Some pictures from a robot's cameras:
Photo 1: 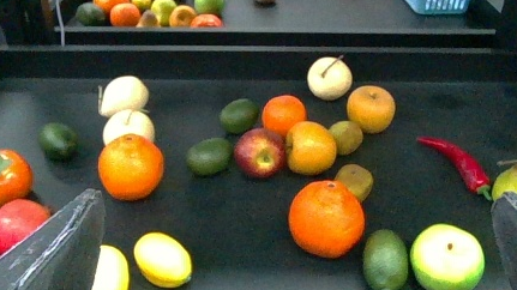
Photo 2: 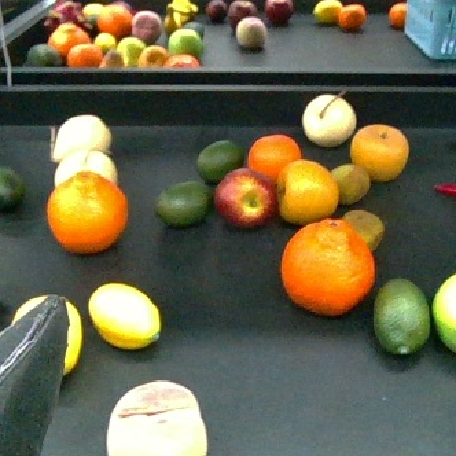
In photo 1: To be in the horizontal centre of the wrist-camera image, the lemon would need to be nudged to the right.
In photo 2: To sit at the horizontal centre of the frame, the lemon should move right.
